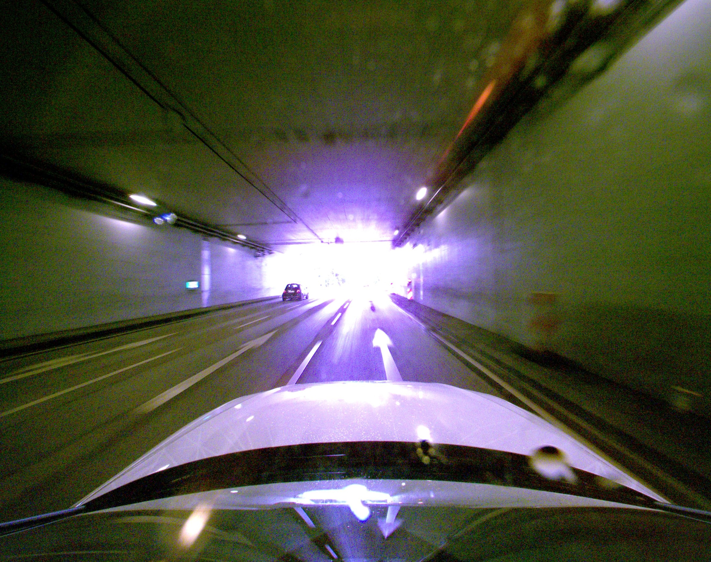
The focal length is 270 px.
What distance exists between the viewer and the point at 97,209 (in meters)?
9.42

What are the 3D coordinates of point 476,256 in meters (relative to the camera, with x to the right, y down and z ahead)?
(3.33, -0.64, 7.68)

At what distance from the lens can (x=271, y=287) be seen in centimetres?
2686

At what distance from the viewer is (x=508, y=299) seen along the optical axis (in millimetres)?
6055

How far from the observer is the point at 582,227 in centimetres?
395

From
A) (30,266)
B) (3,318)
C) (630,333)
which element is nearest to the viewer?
(630,333)

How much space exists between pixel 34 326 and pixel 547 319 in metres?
12.6

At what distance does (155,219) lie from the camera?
11690 mm

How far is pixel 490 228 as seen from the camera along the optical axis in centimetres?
675

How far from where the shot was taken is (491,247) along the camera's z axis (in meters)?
6.74

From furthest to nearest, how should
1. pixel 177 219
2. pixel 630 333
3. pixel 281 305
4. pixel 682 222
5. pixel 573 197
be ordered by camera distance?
pixel 281 305 > pixel 177 219 > pixel 573 197 > pixel 630 333 > pixel 682 222

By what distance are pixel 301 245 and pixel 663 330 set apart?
24.8m

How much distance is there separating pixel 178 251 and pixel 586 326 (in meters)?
15.9

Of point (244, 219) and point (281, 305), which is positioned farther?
point (281, 305)

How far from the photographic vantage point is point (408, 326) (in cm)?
859

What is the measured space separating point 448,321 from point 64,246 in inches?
481

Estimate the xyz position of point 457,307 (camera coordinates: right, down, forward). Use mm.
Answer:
(3389, 966, 9282)

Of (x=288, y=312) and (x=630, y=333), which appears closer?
(x=630, y=333)

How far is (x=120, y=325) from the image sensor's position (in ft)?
31.3

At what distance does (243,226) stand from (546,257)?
15.8 metres

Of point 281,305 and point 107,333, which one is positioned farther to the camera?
point 281,305

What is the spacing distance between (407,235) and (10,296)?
17.6 meters

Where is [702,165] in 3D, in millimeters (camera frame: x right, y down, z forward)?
(3267, -1074, 2539)
